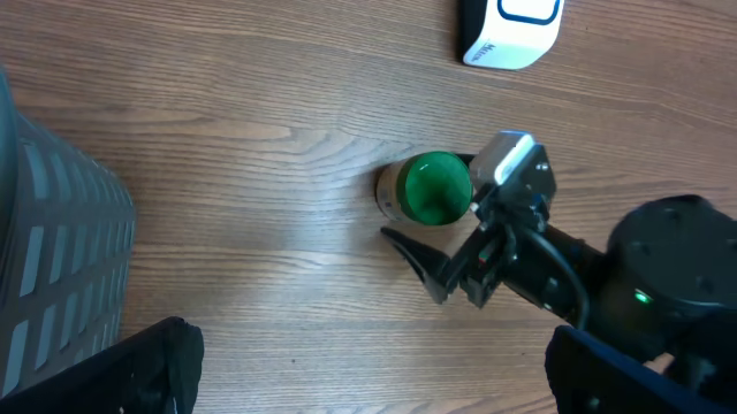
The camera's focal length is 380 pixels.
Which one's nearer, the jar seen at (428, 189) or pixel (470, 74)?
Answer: The jar seen at (428, 189)
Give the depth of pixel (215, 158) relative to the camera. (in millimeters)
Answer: 355 mm
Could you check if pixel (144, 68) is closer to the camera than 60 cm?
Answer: Yes
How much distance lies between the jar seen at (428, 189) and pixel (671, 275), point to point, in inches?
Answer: 7 in
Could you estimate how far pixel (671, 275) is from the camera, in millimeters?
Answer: 184 mm
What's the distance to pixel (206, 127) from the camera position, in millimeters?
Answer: 353 mm
